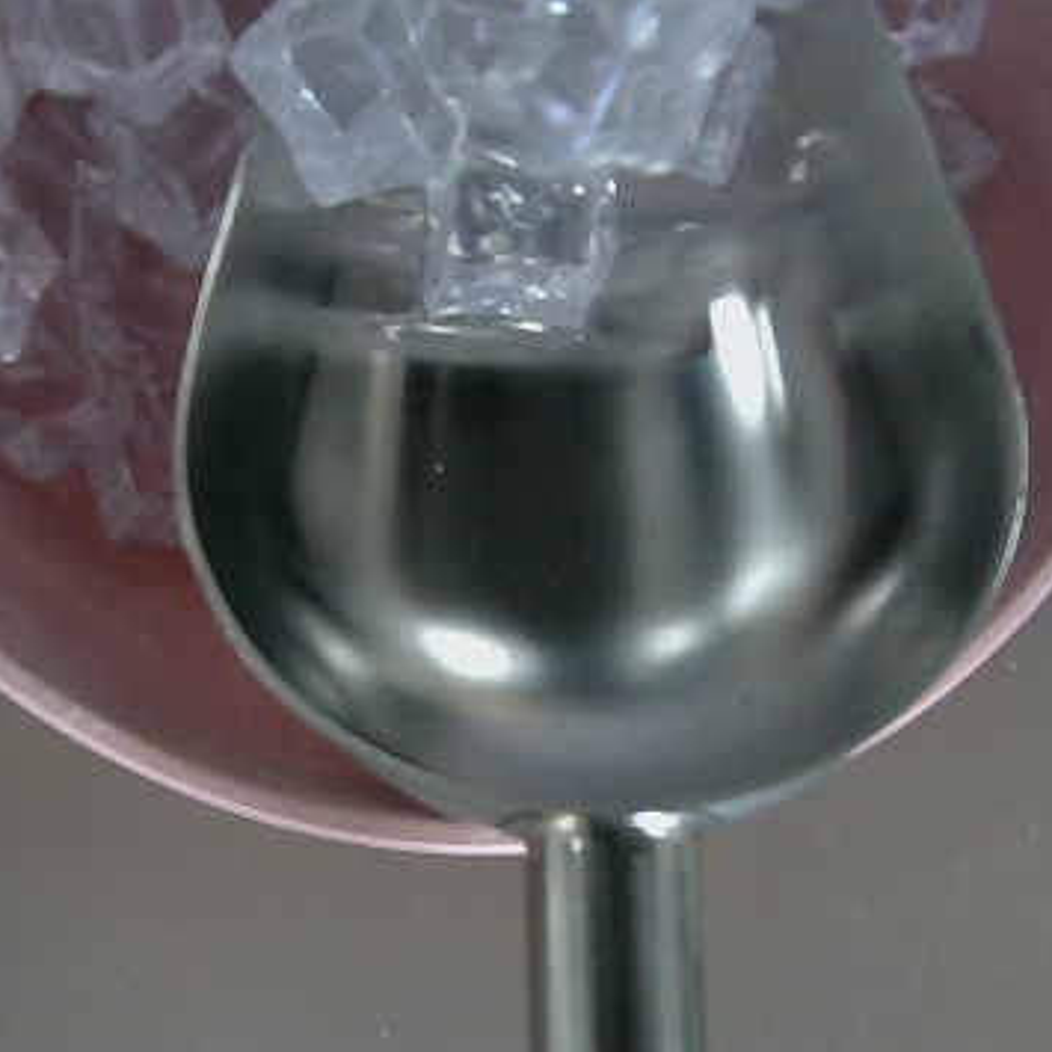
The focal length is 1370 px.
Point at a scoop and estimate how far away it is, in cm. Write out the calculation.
Pixel: (603, 579)
Opposite edges: (363, 763), (1018, 511)
Apparent size = sqrt((1018 - 363)^2 + (763 - 511)^2) = 702 px
True size: about 8.2 cm
Depth = focal length * true size / apparent size = 1370 * 8.2 / 702 = 16.0 cm
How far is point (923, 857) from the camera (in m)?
0.285
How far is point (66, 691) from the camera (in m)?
0.185
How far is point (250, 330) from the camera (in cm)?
17.6
